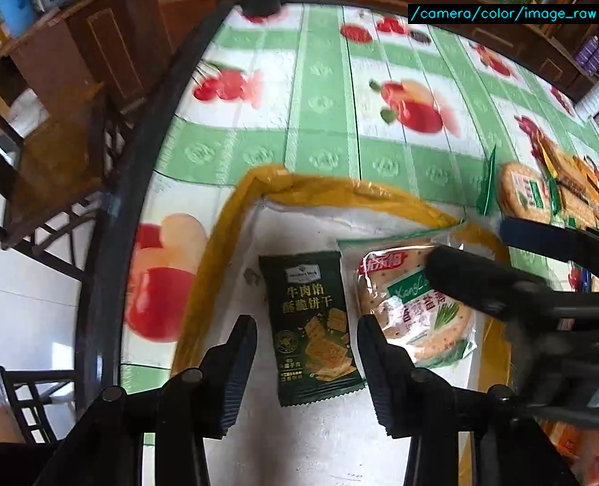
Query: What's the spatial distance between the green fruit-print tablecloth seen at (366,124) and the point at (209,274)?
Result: 18 cm.
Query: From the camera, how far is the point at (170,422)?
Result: 5 cm.
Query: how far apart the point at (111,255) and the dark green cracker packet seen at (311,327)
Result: 14 cm.
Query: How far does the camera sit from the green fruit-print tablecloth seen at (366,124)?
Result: 23 cm.
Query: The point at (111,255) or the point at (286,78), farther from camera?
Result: The point at (286,78).
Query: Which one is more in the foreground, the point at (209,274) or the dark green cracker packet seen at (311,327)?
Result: The point at (209,274).
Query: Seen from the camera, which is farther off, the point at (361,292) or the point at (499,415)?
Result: The point at (361,292).
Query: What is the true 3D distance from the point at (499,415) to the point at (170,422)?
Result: 9 cm.
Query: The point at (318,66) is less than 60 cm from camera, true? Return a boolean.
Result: True
